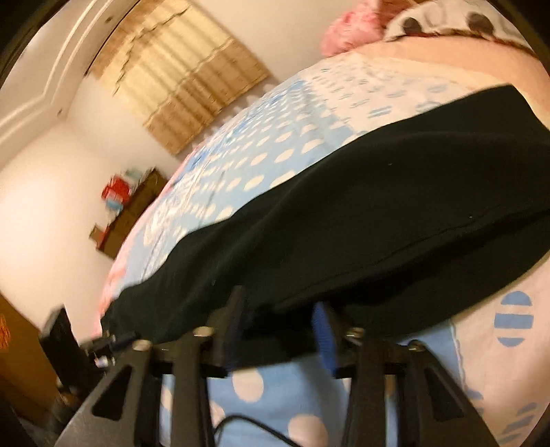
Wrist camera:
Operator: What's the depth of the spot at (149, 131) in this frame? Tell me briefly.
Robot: 198.9 centimetres.
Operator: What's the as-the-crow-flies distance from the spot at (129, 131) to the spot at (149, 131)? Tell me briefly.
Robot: Just about 37.1 centimetres.
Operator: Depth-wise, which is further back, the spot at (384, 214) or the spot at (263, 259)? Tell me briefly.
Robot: That's the spot at (263, 259).
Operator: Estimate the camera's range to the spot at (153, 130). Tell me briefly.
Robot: It's 199.2 centimetres away.
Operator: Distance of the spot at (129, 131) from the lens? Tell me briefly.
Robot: Looks like 198.7 centimetres.
